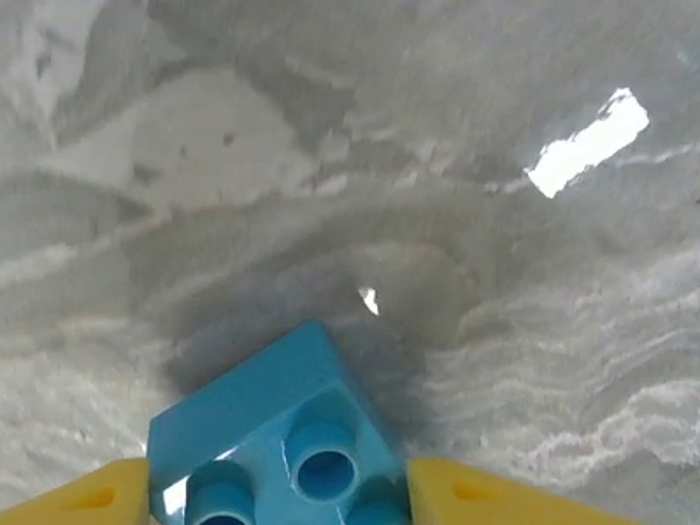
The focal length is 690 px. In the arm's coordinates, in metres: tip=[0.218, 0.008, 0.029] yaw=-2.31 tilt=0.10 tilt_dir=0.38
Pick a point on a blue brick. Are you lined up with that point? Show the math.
Blue brick: at (278, 469)
Spot straight below the gripper: (285, 493)
Gap right in the image ≈ 0.000 m
Gap up in the image ≈ 0.005 m
Image right, in the arm's axes = (cos(yaw), sin(yaw)) = (cos(-2.31), sin(-2.31)) = (-0.674, -0.739)
Image up, in the arm's axes = (-sin(yaw), cos(yaw)) = (0.739, -0.674)
Move = gap right × image right + gap up × image up = 0.000 × (-0.674, -0.739) + 0.005 × (0.739, -0.674) = (0.004, -0.003) m
Goal = tip + move = (0.218, 0.008) + (0.004, -0.003) = (0.222, 0.005) m
Length of the move = √(0.004² + (-0.003)²) = 0.005 m
Lined up (within 0.02 m)? 0.005 < 0.02, so yes
